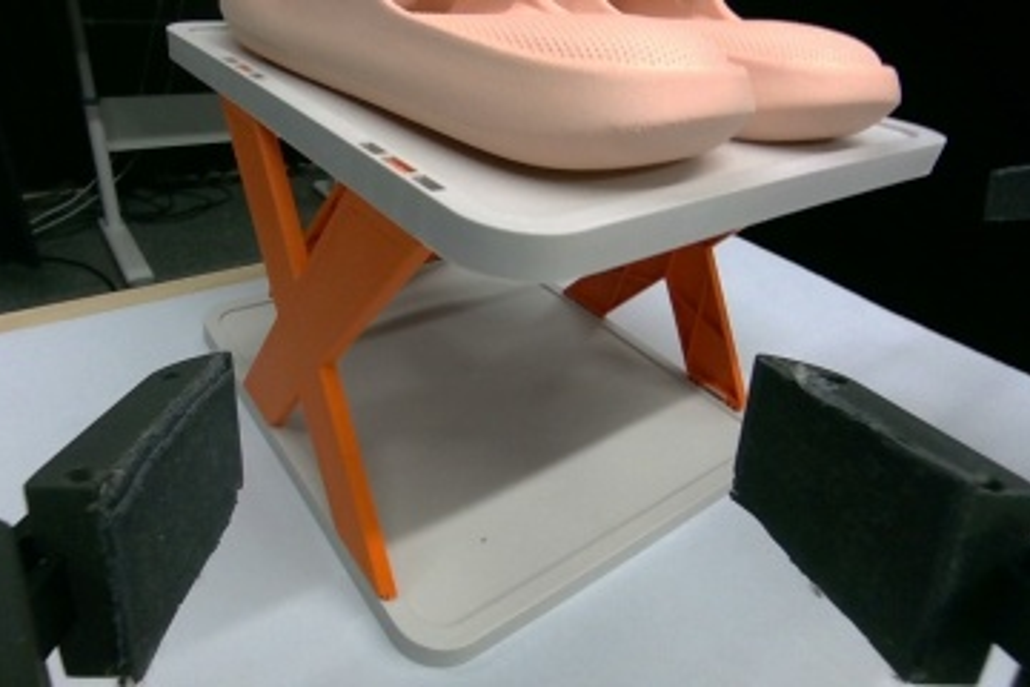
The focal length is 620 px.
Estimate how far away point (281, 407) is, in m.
0.282
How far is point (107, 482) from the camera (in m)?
0.062
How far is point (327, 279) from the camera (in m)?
0.202
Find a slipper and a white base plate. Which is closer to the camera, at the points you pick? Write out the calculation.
Slipper: at (567, 90), depth ≈ 15.0 cm
White base plate: at (547, 445), depth ≈ 31.9 cm
Depths: 15.0 < 31.9
Answer: slipper
